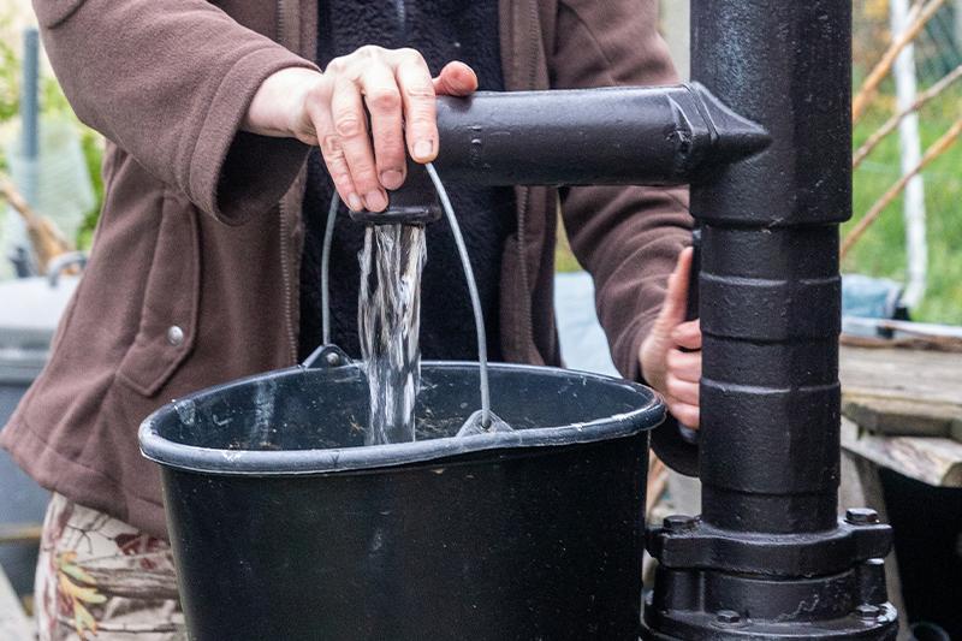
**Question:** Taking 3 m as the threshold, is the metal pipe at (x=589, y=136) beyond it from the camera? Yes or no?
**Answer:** No

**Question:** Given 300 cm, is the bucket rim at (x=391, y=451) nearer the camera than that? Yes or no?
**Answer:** Yes

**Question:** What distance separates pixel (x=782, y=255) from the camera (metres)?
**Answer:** 1.383 m

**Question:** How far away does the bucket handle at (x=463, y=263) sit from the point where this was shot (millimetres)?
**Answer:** 1401 mm

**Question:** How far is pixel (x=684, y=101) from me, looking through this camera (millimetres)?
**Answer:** 1387 mm

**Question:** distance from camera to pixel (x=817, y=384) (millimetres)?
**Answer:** 1399 mm

